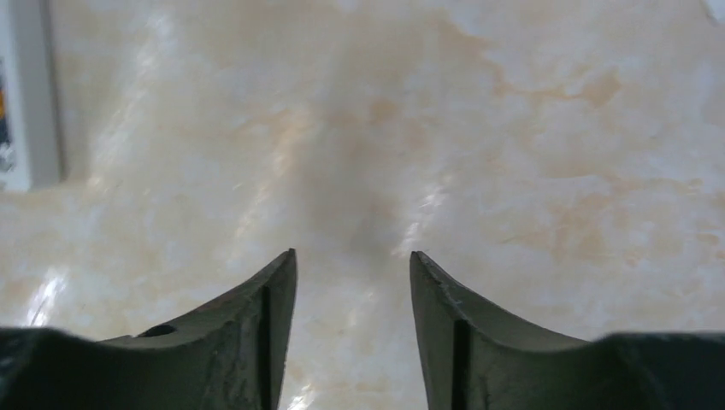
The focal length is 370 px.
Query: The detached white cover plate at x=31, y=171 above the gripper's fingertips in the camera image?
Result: Yes.
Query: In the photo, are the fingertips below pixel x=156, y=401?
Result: No.
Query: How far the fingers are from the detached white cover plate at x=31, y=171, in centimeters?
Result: About 15.0 cm.
